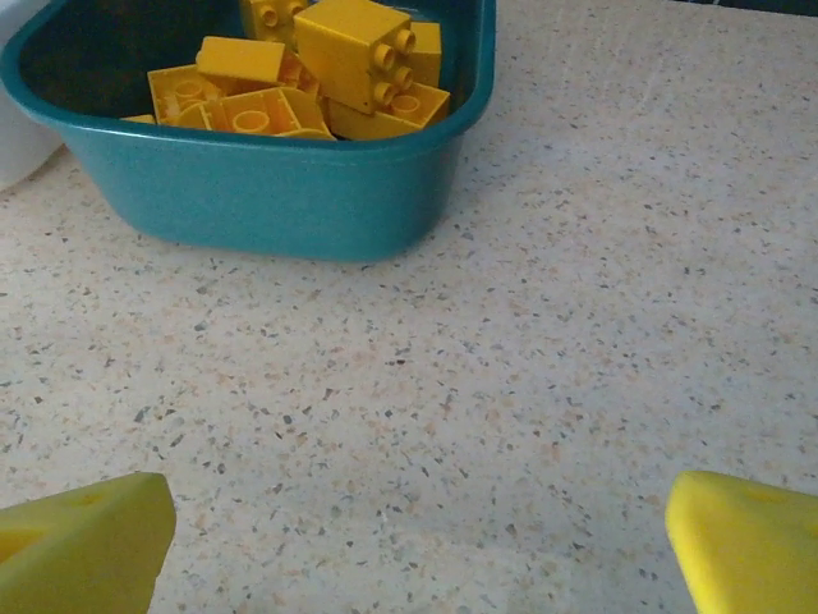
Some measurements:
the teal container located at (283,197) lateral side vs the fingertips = Left
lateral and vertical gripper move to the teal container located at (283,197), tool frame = Left by 4.3 centimetres, up by 3.4 centimetres
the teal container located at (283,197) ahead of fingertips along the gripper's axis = 9.2 centimetres
